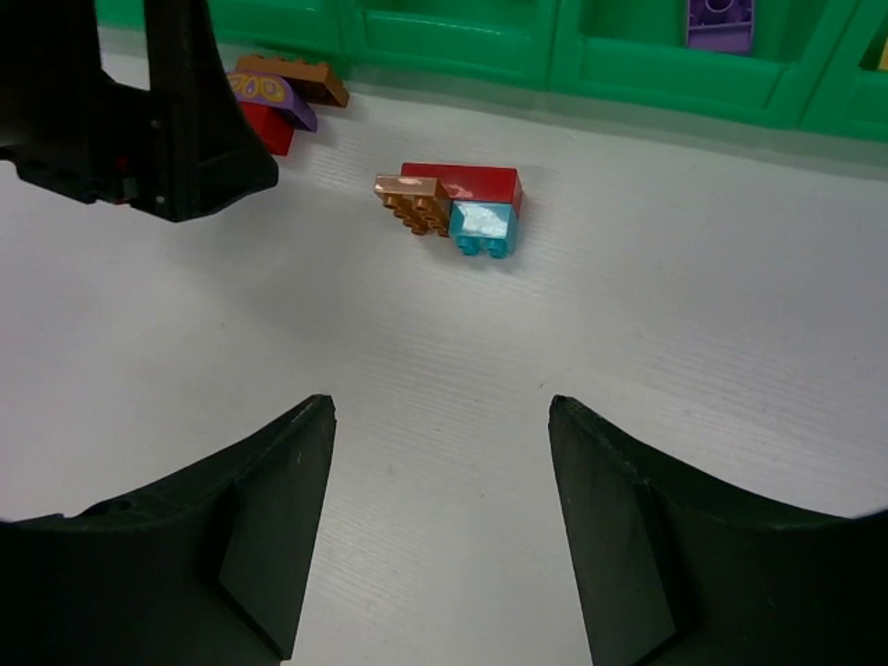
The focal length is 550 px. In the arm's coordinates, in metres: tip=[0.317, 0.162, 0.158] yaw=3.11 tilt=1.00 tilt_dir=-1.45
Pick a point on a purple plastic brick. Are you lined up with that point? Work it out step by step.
Purple plastic brick: at (719, 24)
Spot straight below the gripper: (510, 403)
Gap right in the image: about 0.112 m
Gap up in the image: about 0.190 m
Image right, in the arm's axes = (cos(yaw), sin(yaw)) = (cos(3.11), sin(3.11)) = (-1.000, 0.032)
Image up, in the arm's axes = (-sin(yaw), cos(yaw)) = (-0.032, -1.000)
Move = gap right * image right + gap up * image up = 0.112 * (-1.000, 0.032) + 0.190 * (-0.032, -1.000) = (-0.118, -0.186) m
Goal = tip + move = (0.317, 0.162) + (-0.118, -0.186) = (0.199, -0.024) m
Distance to move = sqrt((-0.118)^2 + (-0.186)^2) = 0.220 m
Lined up (within 0.02 m)? 0.220 >= 0.02, so no
